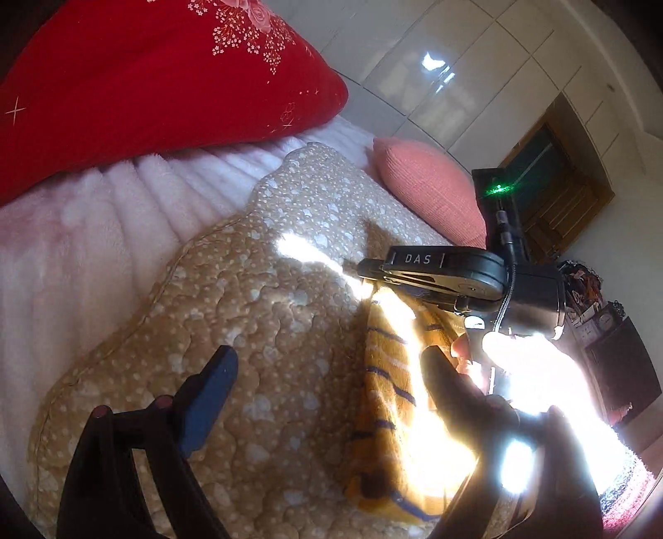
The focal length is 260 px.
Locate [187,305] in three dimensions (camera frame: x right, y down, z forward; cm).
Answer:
(-8.9, 1.7, 14.2)

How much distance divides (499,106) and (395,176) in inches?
75.00

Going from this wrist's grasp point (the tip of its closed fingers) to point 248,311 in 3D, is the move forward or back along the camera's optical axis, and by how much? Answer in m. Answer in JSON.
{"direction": "forward", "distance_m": 0.038}

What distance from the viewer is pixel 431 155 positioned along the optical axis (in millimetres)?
499

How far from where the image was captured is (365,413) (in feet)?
0.51

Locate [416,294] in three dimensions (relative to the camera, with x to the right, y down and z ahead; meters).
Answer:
(0.085, 0.016, 0.240)

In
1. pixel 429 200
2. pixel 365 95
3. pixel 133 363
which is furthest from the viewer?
pixel 365 95

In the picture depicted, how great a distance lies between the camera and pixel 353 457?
0.435 feet

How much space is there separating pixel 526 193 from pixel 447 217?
3029 mm

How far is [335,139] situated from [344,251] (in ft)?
1.82

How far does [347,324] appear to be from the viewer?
0.22 meters

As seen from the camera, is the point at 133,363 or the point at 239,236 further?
the point at 239,236

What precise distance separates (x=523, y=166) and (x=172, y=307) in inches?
133.56

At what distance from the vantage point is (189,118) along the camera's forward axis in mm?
189

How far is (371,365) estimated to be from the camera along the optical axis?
0.579 ft

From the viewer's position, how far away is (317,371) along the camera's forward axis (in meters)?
0.17

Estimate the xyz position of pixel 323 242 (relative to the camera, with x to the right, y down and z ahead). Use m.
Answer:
(-0.007, -0.039, 0.277)

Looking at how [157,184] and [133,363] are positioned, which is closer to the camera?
[133,363]

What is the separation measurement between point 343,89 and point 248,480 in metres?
0.82

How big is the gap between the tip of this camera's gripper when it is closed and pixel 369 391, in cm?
6.1

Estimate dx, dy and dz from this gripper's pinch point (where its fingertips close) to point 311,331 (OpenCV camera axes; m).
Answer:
(-0.014, 0.006, 0.061)

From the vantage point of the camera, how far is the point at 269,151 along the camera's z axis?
0.36 meters

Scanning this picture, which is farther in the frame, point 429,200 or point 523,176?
point 523,176

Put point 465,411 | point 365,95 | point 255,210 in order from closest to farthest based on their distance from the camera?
point 465,411 → point 255,210 → point 365,95

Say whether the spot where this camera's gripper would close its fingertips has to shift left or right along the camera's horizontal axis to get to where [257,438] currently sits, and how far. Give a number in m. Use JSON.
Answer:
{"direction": "left", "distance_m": 0.040}

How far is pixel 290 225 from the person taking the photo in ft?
0.85

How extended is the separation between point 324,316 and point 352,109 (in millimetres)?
2033
